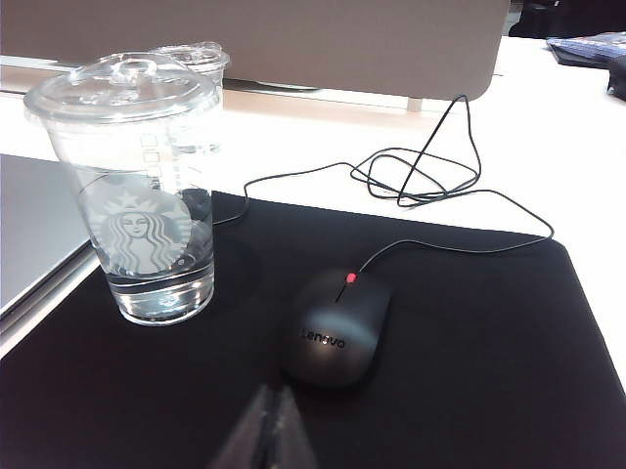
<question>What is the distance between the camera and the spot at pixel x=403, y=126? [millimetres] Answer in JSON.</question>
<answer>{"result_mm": 630}</answer>
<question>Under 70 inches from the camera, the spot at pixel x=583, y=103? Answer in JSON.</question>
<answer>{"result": true}</answer>
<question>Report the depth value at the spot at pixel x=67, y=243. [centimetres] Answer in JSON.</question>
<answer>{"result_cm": 33.5}</answer>
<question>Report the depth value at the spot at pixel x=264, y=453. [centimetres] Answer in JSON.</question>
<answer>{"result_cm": 22.1}</answer>
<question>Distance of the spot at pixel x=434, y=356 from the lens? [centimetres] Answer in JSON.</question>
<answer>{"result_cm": 27.8}</answer>
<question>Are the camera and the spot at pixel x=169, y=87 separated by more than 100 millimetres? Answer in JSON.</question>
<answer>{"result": true}</answer>
